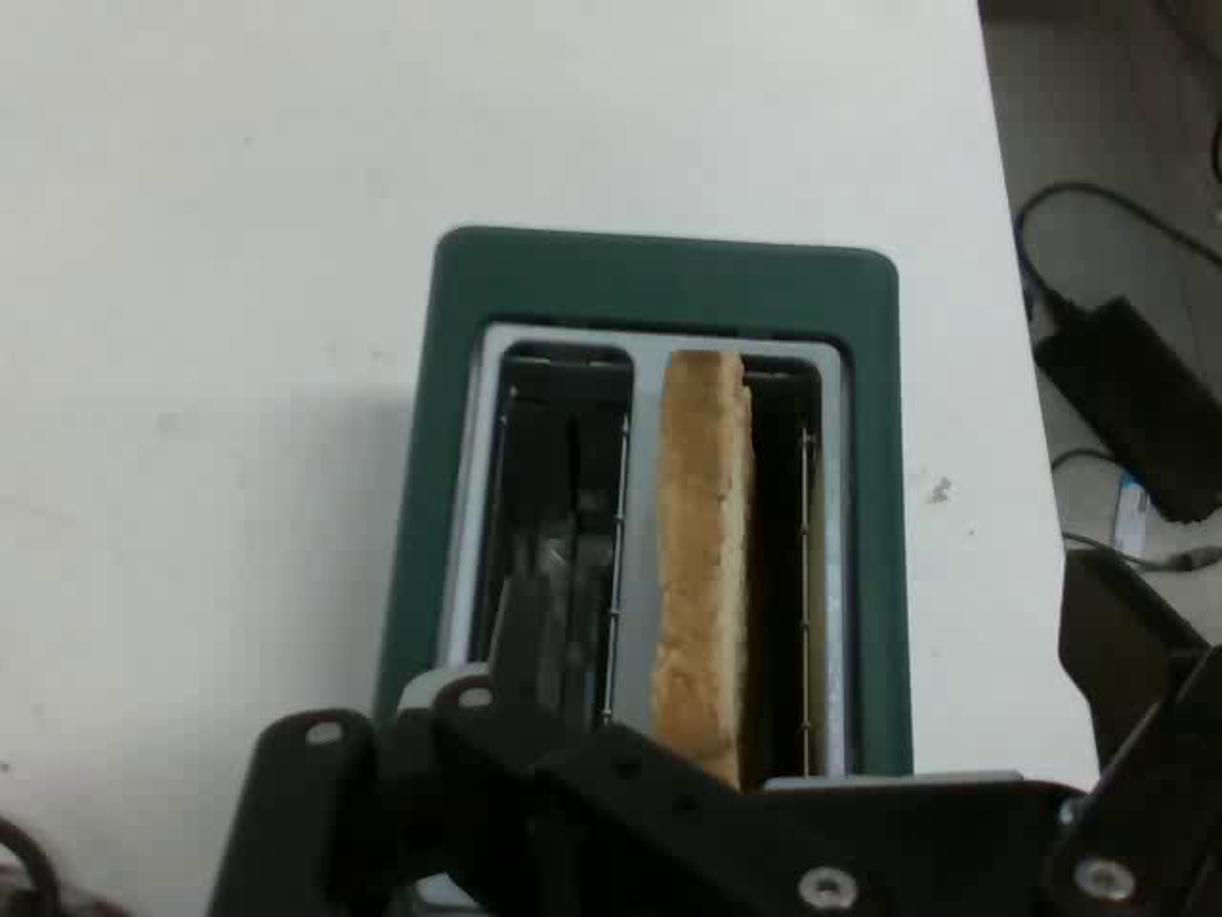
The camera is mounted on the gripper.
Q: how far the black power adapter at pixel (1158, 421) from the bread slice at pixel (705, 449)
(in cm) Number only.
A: 93.5
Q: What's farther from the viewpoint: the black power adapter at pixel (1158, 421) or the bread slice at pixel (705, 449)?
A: black power adapter
